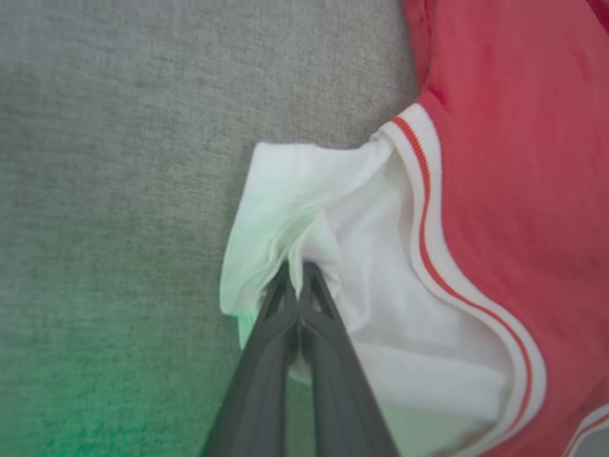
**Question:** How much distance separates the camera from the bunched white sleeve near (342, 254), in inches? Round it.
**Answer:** Approximately 4 in.

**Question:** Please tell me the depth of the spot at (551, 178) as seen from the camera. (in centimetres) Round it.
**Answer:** Estimated at 15 cm.

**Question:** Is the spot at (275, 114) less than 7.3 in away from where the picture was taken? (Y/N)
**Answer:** Y.

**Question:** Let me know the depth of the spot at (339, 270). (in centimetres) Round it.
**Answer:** Looks like 10 cm.

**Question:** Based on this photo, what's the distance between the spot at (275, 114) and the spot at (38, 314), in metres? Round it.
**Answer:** Approximately 0.09 m.

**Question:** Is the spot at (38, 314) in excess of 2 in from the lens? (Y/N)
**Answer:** Y.

